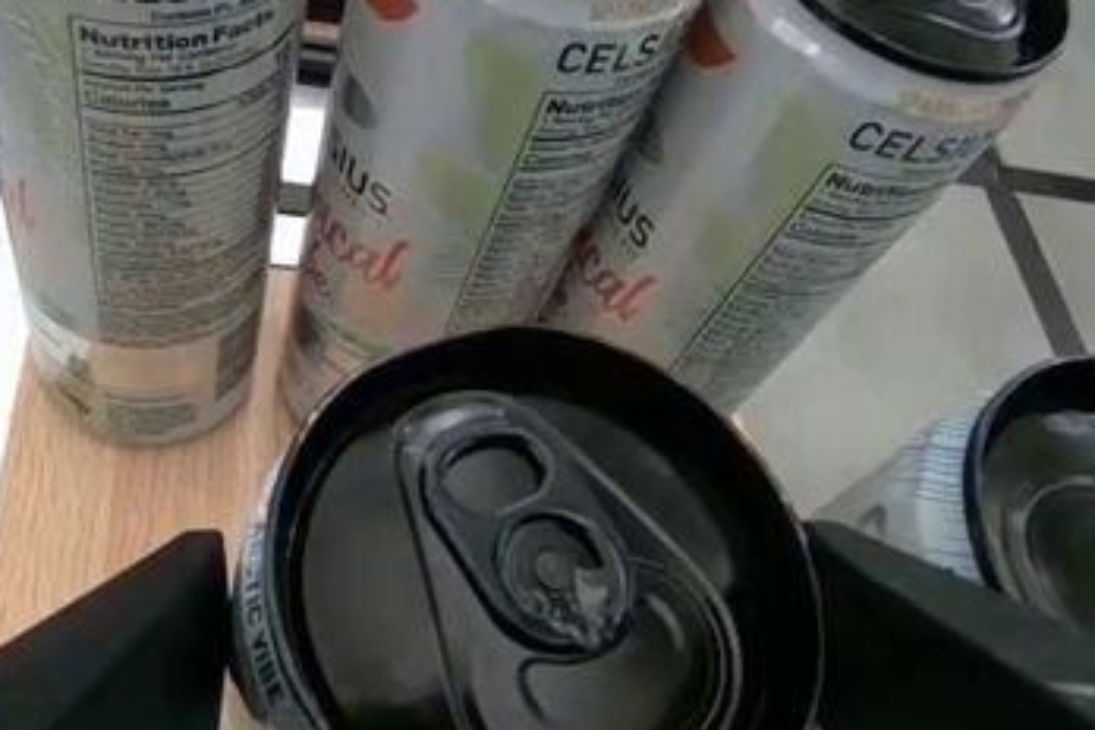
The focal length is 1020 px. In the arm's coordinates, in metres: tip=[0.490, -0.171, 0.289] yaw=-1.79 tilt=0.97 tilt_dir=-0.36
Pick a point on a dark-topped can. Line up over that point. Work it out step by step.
Dark-topped can: pixel (530, 574)
Where the gripper would land: (502, 587)
Gap right in the picture ≈ 0.000 m
Gap up in the picture ≈ -0.003 m
Picture right, in the arm's axes = (cos(yaw), sin(yaw)) = (cos(-1.79), sin(-1.79)) = (-0.217, -0.976)
Picture up, in the arm's axes = (-sin(yaw), cos(yaw)) = (0.976, -0.217)
Move = gap right · picture right + gap up · picture up = 0.000 · (-0.217, -0.976) + (-0.003) · (0.976, -0.217) = (-0.003, 0.001) m
Target = tip + move = (0.490, -0.171) + (-0.003, 0.001) = (0.487, -0.170) m
Length of the move = √((-0.003)² + 0.001²) = 0.003 m
Lined up to begin with (within 0.02 m)? 0.003 < 0.02, so yes
